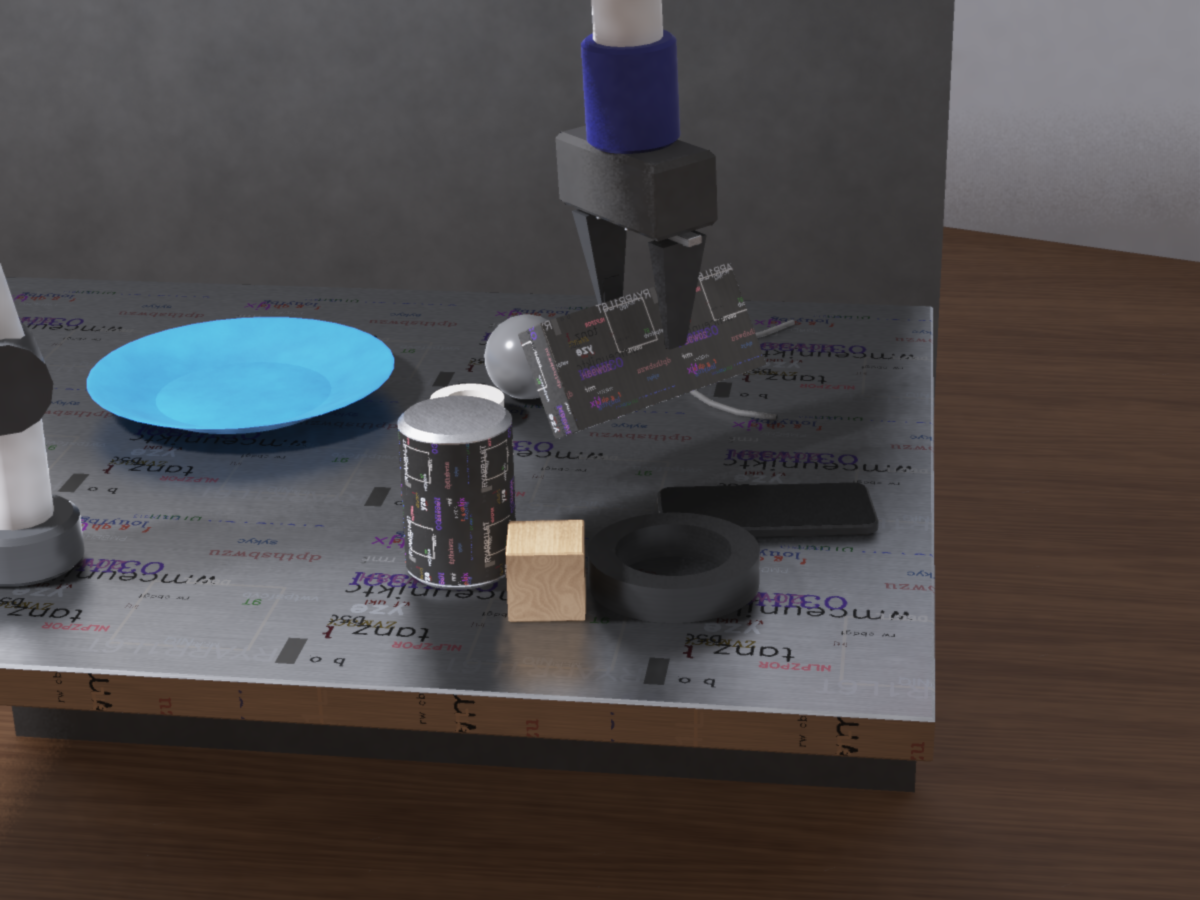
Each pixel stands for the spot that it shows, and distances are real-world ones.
Measured point to point, the spot at pixel [518, 447] and the spot at pixel [116, 413] are 0.31 m apart.
The real-world distance between the phone at [780, 507] and the plate at [240, 374] is approximately 0.50 m.
The distance from the can at [456, 490] to the box at [632, 355] is 0.23 m.
Of the plate at [240, 374] and the spot at pixel [494, 502], the one nearer the lens is the spot at pixel [494, 502].
The depth of the box at [632, 355] is 1.52 m.
The actual distance between the spot at pixel [494, 502] and the spot at pixel [94, 396] is close to 0.43 m.
